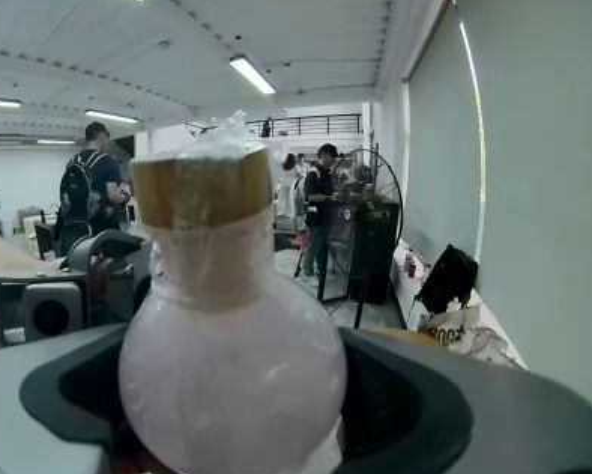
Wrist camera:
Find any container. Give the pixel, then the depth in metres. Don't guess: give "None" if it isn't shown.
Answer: [230, 367], 0.07 m
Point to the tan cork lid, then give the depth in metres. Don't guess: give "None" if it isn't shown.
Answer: [202, 188], 0.06 m
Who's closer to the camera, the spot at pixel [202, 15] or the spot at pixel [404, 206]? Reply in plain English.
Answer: The spot at pixel [202, 15] is the nearer one.
